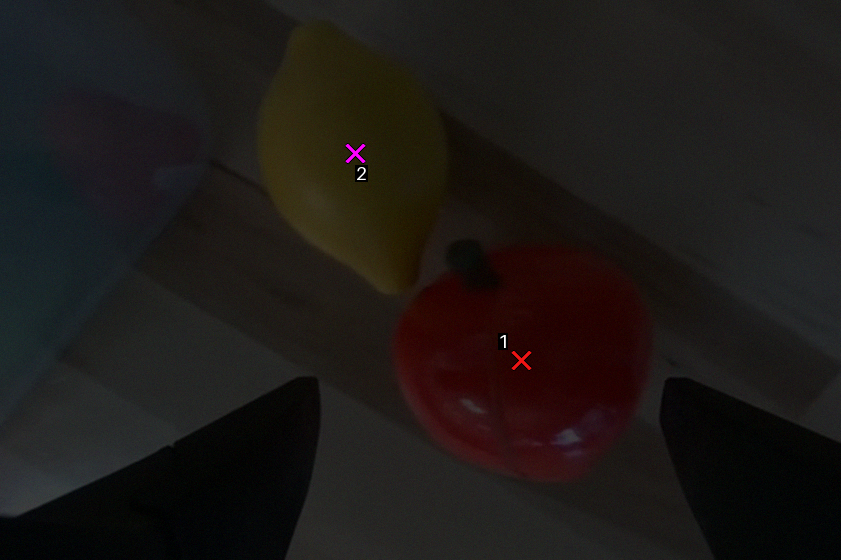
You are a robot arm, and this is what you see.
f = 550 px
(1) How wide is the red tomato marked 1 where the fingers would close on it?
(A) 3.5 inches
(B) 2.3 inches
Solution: (B) 2.3 inches
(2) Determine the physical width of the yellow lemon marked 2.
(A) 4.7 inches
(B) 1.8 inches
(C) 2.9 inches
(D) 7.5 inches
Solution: (B) 1.8 inches
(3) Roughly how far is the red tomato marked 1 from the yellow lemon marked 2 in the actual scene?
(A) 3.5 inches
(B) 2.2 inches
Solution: (B) 2.2 inches
